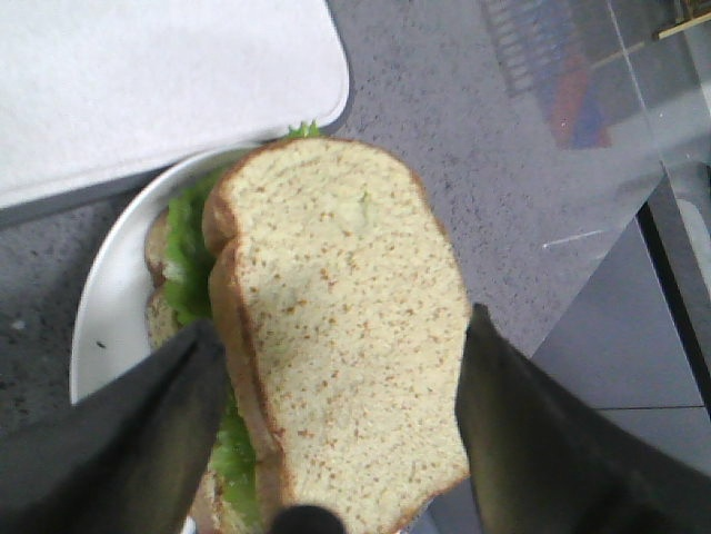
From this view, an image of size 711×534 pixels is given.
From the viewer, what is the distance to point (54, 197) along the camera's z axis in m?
0.18

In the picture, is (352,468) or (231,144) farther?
(231,144)

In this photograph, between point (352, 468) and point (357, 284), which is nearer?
point (352, 468)

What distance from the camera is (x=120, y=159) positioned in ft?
0.67

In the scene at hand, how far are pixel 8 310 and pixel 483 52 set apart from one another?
41.7 centimetres

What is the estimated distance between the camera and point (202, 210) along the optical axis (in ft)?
0.67

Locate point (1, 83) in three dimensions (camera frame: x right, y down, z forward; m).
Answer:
(-0.116, -0.052, 0.180)

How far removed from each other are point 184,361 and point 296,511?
3.3 cm

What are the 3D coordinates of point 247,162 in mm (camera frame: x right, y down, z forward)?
(-37, -27, 185)

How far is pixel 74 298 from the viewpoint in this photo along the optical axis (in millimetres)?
188

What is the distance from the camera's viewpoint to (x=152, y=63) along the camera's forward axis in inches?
8.79

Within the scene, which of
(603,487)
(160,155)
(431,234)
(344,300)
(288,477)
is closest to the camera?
(603,487)

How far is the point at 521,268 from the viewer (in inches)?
17.21

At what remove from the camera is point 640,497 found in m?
0.06

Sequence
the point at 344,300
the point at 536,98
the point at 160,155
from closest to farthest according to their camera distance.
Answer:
the point at 344,300 → the point at 160,155 → the point at 536,98

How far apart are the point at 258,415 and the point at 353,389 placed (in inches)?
1.44

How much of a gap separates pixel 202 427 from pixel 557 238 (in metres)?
0.45

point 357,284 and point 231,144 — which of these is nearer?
point 357,284

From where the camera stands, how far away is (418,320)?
219 millimetres

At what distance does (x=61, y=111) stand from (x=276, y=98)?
104mm

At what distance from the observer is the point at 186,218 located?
0.653 ft

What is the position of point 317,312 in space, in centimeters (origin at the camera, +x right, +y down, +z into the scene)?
(-1.3, 2.4, 18.7)

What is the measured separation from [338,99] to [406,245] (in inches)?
4.65
